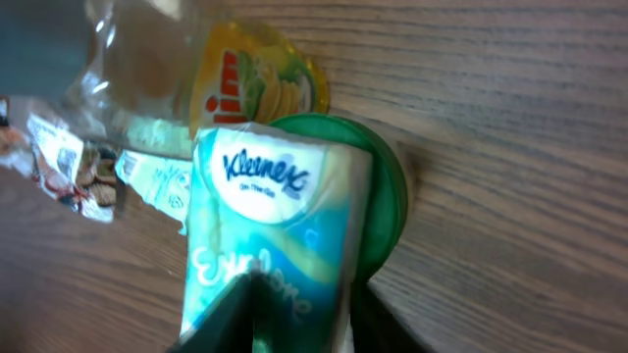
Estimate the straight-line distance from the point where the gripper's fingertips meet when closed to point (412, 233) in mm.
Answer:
103

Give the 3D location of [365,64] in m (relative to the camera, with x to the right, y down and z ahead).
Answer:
(0.032, -0.065, 0.185)

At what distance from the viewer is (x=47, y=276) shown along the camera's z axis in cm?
30.6

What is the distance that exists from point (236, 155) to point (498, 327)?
16.7 cm

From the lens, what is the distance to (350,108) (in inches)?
7.46

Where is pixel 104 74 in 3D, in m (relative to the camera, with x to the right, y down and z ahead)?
(-0.050, -0.024, 0.076)

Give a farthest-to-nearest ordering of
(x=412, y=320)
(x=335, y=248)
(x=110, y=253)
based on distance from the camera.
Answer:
1. (x=110, y=253)
2. (x=412, y=320)
3. (x=335, y=248)

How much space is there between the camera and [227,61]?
0.101 m

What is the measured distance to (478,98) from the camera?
16.5 centimetres

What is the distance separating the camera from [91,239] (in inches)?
11.02

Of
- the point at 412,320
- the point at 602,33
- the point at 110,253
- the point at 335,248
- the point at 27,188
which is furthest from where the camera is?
the point at 27,188

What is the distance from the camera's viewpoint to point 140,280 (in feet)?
0.854

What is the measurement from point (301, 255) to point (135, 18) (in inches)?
2.80

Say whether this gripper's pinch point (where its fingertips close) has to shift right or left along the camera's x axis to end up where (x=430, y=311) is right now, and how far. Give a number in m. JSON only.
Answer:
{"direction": "right", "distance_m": 0.068}

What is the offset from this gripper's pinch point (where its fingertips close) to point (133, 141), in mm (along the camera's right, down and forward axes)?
(-53, -45, 1)

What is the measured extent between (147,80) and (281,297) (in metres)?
0.067

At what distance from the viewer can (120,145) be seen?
9.7cm

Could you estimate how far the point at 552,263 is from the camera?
0.513ft

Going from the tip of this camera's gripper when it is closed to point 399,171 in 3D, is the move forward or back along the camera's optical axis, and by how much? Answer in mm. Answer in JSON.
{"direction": "forward", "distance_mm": 18}

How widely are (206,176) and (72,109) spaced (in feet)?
0.119

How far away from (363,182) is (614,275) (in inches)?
5.79

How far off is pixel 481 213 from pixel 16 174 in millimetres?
413

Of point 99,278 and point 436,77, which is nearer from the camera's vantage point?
point 436,77

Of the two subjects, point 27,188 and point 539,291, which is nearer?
point 539,291

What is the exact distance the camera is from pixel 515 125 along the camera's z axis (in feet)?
0.522

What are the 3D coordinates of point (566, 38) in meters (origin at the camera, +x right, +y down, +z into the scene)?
(0.121, -0.065, 0.150)

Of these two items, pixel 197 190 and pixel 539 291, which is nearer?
pixel 197 190
